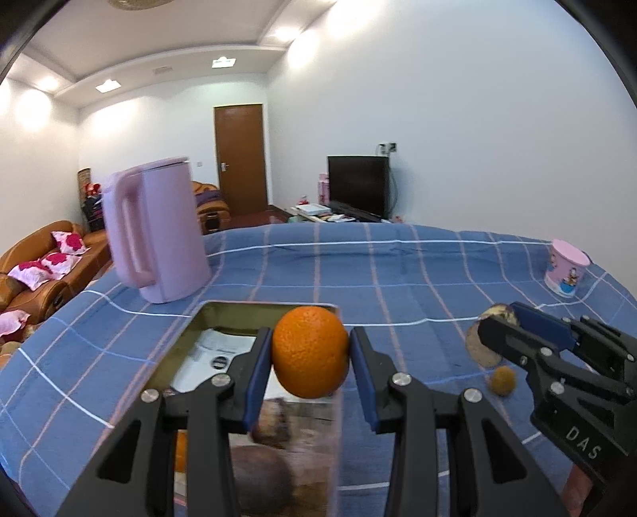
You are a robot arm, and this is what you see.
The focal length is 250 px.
The 3D distance between the point at (309, 419) and the point at (393, 258) comes to 294 millimeters.
The distance between the camera and the point at (309, 419) comes out to 169 millimeters.
Of the two, the point at (437, 185) and the point at (393, 258), the one nearest the camera is the point at (393, 258).
Taking the point at (259, 297) as the reference, the point at (355, 224) is farther away by 93 millimeters.
The depth at the point at (235, 102) is 3325 millimeters.
The segment joining the point at (259, 297) and the point at (235, 102) has a length of 4419 millimeters.
